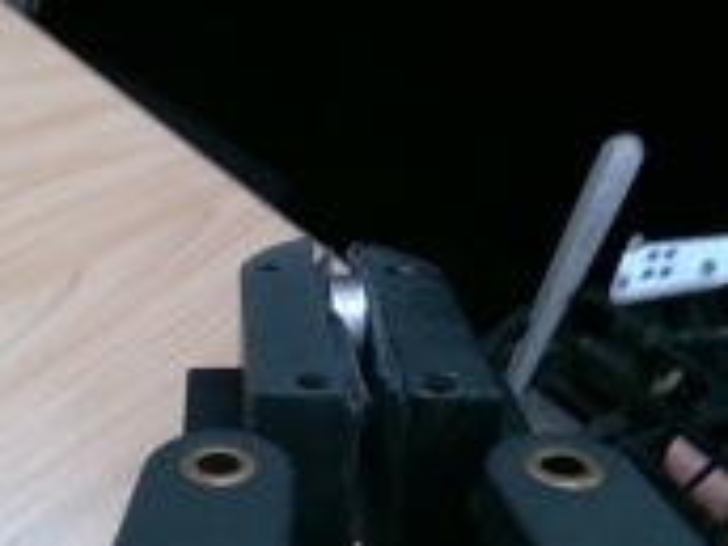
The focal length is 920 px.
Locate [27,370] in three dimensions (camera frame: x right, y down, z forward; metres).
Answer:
(-0.133, 0.039, 0.351)

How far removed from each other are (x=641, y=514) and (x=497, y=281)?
47.53 inches

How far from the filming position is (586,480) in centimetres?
7.4

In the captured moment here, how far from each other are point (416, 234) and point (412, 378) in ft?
4.005

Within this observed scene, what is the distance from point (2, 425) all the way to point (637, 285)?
25.4cm

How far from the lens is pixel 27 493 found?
31.0 cm

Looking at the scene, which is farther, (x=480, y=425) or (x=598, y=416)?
(x=598, y=416)

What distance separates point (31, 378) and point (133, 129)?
217 mm

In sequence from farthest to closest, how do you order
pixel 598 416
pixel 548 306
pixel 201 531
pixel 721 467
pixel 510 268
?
pixel 510 268, pixel 598 416, pixel 721 467, pixel 548 306, pixel 201 531

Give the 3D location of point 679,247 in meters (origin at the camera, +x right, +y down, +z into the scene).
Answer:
(0.130, -0.011, 0.402)

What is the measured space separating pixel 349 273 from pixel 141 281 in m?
0.327

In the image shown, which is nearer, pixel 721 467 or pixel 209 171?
pixel 721 467

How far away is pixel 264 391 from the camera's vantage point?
80 mm

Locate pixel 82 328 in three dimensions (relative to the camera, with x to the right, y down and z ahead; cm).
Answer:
(-12.1, 2.4, 38.3)

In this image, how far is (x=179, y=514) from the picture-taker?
0.211 feet

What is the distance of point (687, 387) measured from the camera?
15.41 inches

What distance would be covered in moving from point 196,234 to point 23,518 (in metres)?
0.204

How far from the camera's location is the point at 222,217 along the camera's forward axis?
1.636ft

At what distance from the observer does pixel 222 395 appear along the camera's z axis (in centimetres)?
9.0

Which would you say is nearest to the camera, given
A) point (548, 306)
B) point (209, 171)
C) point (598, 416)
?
point (548, 306)

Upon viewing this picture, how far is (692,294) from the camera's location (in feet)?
1.286

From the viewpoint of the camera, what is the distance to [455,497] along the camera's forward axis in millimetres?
83

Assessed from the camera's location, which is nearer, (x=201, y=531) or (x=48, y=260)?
(x=201, y=531)
